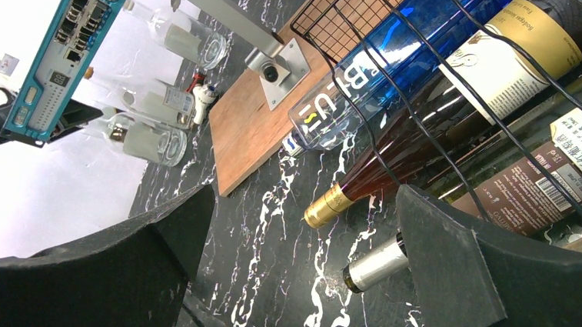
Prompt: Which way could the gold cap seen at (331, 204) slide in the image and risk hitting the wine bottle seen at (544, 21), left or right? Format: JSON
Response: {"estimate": "right"}

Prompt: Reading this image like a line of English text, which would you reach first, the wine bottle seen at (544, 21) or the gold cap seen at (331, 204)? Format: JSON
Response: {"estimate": "the gold cap"}

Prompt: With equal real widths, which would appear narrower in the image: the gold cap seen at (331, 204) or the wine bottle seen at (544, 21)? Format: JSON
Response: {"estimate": "the gold cap"}

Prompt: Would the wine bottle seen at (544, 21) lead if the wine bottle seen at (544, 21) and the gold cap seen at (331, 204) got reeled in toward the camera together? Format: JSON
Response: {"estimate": "yes"}

